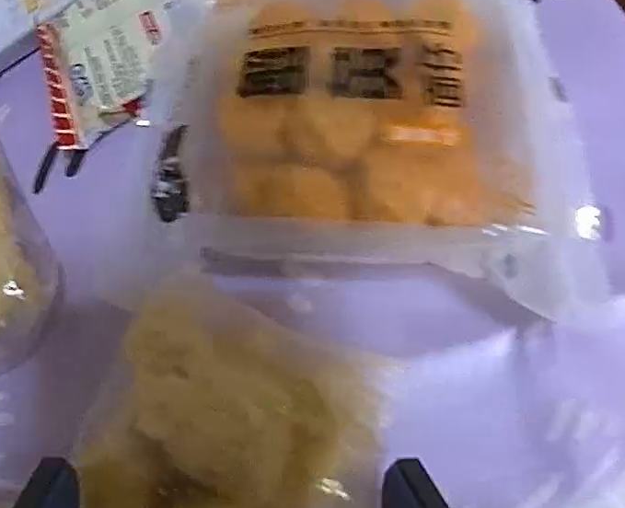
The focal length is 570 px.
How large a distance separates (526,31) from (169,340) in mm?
125

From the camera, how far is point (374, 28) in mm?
136

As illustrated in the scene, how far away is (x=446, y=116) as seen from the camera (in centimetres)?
12.4

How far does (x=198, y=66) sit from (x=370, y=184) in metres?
0.056

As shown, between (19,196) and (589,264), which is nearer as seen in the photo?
(589,264)

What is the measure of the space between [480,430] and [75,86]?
175 millimetres

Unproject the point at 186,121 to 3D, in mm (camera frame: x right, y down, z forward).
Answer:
(-30, -33, 134)

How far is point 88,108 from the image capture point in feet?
0.608

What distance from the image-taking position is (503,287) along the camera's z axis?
142 millimetres

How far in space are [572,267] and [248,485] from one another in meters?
0.094

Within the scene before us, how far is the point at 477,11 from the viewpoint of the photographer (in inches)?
5.45

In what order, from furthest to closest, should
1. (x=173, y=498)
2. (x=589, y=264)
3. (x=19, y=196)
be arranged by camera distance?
(x=19, y=196)
(x=589, y=264)
(x=173, y=498)

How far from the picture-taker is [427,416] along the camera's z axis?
0.141 m

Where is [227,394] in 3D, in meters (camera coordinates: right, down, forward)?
(-0.018, 0.030, 0.119)

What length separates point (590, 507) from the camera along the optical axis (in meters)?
0.124

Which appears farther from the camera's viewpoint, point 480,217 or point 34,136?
point 34,136

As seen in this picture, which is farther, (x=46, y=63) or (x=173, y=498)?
(x=46, y=63)

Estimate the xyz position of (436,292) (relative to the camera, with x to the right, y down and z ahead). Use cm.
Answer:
(3.4, 1.0, 15.2)

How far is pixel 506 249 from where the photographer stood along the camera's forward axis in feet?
0.408

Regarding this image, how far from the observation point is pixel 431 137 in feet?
0.405

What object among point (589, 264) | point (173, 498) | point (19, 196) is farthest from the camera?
point (19, 196)

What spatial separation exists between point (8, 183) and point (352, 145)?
5.27 inches

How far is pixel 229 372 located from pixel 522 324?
7.9 centimetres
